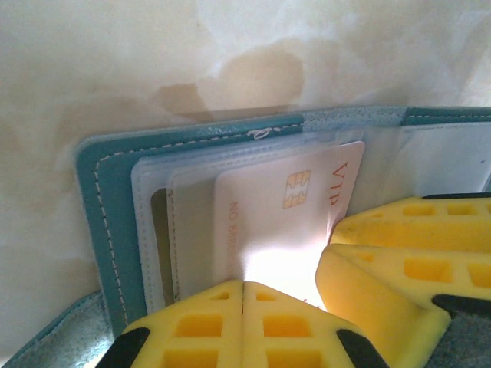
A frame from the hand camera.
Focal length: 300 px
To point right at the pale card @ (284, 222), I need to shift 1.2 cm right and 2.2 cm up.
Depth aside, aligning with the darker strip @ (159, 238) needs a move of 2.0 cm left and 2.9 cm up.
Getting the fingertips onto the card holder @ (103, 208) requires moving 3.0 cm left, 3.9 cm up and 1.3 cm back.
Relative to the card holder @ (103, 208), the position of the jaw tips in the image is lower.
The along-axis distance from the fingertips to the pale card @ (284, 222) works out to 0.9 cm.
